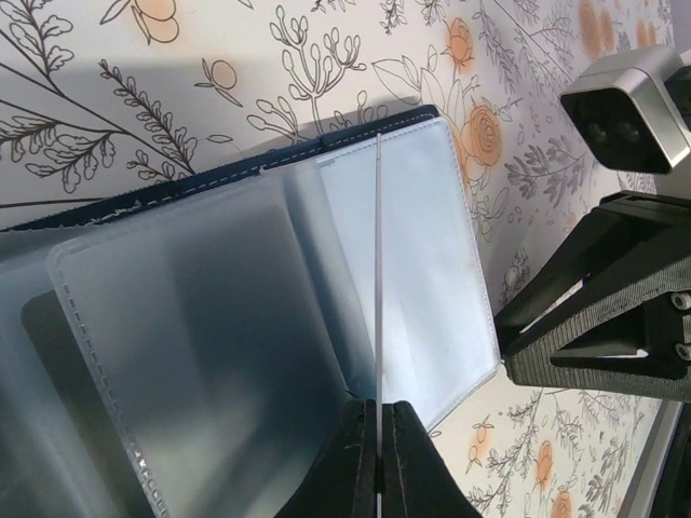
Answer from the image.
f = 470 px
1. How far off is the spot at pixel (583, 417) from whoever took this picture? (Unit: mm)
Around 269 mm.
2. Give me the depth of the spot at pixel (604, 295). (Unit: mm)
Somewhere near 161 mm.
3. the depth at the spot at pixel (585, 171)? (Unit: mm)
286 mm, roughly.
4. Length of the straight line joining the spot at pixel (275, 208) and the spot at pixel (165, 369)? (Unit: mm)
About 38 mm.
5. Of the spot at pixel (275, 208) and the spot at pixel (507, 99), which one is farther from the camera?
My answer is the spot at pixel (507, 99).
6. What's the 3D distance the spot at pixel (583, 417) to the spot at pixel (604, 295)? (Unit: mm)
About 144 mm apart.
7. How far away from the viewer does the spot at pixel (159, 185) sit? (Unit: mm)
Its depth is about 103 mm.
8. what depth is the spot at pixel (165, 369) at
(Unit: mm)
The camera is 80 mm from the spot at pixel (165, 369).
